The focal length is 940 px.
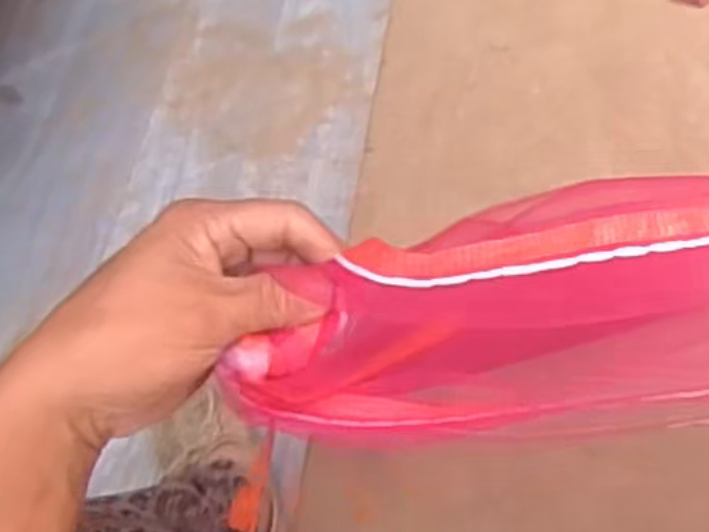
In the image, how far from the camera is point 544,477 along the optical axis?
33.68 inches

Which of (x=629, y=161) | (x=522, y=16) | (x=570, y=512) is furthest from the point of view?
(x=522, y=16)

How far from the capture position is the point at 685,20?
3.644ft

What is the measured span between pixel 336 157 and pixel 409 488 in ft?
1.288

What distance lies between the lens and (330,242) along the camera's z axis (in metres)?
0.372

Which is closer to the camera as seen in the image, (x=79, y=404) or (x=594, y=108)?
(x=79, y=404)

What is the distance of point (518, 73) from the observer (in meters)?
1.108

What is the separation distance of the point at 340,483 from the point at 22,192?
1.689 ft

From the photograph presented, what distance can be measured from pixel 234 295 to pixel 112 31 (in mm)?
931

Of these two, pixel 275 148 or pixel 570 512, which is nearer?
pixel 570 512

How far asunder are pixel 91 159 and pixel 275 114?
0.709ft

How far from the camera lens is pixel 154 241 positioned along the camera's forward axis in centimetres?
36.3

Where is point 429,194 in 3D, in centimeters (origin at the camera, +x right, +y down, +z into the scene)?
(8.5, -8.1, 104.8)

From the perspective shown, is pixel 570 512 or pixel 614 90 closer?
pixel 570 512

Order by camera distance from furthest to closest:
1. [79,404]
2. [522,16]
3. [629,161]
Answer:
[522,16], [629,161], [79,404]

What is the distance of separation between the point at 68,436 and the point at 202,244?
0.084m

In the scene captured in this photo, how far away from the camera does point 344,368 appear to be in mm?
396

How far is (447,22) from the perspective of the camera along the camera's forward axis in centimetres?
115.4

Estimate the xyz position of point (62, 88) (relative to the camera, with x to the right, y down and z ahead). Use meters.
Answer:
(-0.342, -0.211, 1.144)

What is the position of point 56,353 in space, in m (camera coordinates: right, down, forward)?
(-0.104, 0.030, 0.346)

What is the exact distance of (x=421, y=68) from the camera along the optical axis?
3.694 ft

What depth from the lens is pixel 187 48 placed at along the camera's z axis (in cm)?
118.6

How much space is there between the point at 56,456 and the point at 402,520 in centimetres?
55.5
